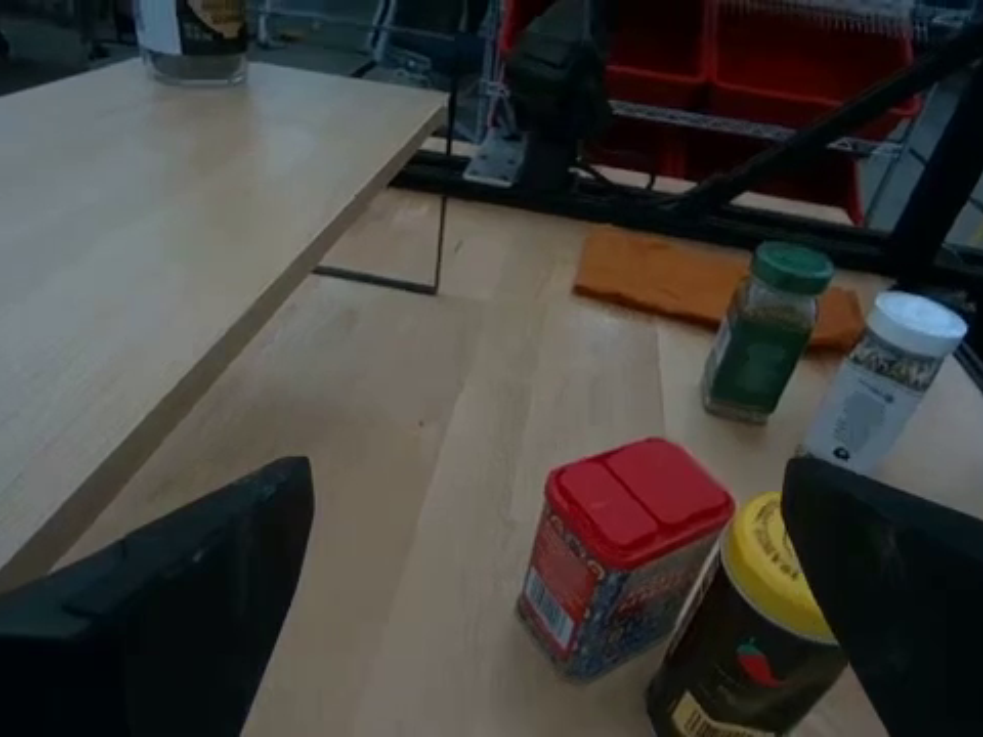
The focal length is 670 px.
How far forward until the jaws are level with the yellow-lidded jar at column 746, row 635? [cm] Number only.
6.6
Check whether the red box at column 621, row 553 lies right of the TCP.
yes
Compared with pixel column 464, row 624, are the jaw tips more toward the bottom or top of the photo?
top
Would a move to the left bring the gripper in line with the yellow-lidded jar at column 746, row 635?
no
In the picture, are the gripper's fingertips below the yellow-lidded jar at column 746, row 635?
no
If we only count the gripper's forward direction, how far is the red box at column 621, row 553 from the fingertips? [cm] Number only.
9.5
